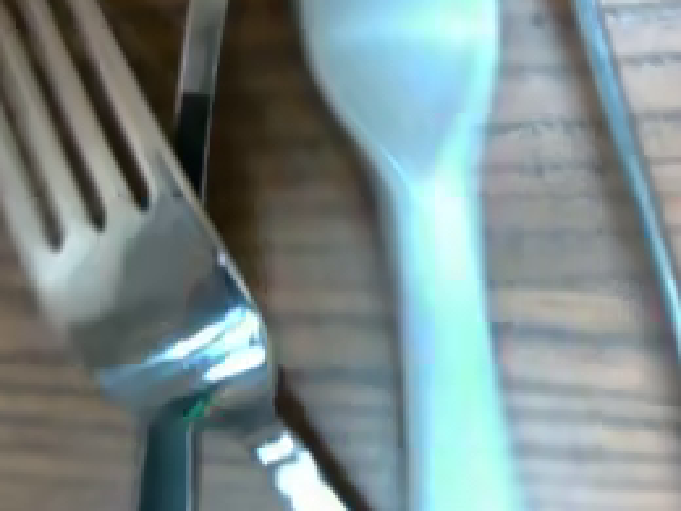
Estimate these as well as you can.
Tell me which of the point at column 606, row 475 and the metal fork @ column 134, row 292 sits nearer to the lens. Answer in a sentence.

From the camera's viewpoint, the closer of the point at column 606, row 475 and the metal fork @ column 134, row 292 is the metal fork @ column 134, row 292.

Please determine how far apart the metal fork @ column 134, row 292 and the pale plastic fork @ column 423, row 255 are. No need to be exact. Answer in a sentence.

Measured in 3D, the distance from the metal fork @ column 134, row 292 to the pale plastic fork @ column 423, row 255 is 4 centimeters.

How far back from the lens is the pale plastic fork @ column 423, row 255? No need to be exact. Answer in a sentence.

The pale plastic fork @ column 423, row 255 sits 13 centimeters from the camera.

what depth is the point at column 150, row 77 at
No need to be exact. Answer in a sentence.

The camera sees the point at column 150, row 77 at a depth of 12 centimeters.

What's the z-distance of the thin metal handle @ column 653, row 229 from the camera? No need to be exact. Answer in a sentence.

The thin metal handle @ column 653, row 229 sits 13 centimeters from the camera.

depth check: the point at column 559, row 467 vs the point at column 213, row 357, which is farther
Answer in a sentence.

As for the point at column 559, row 467 and the point at column 213, row 357, the farther away is the point at column 559, row 467.

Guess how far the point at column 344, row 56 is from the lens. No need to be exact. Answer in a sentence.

In camera coordinates, the point at column 344, row 56 has a depth of 12 centimeters.

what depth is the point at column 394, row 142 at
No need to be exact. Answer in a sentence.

The distance between the lens and the point at column 394, row 142 is 12 centimeters.

